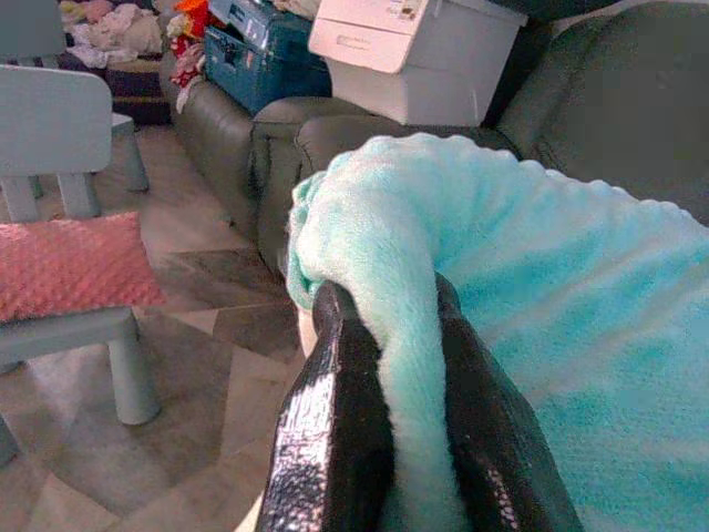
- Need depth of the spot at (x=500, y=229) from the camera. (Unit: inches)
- That's 4.8 in.
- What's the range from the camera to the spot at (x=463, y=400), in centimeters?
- Estimated at 6.0 cm.
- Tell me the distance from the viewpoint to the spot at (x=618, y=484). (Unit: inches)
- Maybe 3.4 in.
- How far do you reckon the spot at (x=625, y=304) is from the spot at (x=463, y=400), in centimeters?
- It comes to 8.2 cm.
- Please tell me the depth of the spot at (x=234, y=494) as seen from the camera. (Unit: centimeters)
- The depth is 92.4 cm.
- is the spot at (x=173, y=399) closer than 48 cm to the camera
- No.
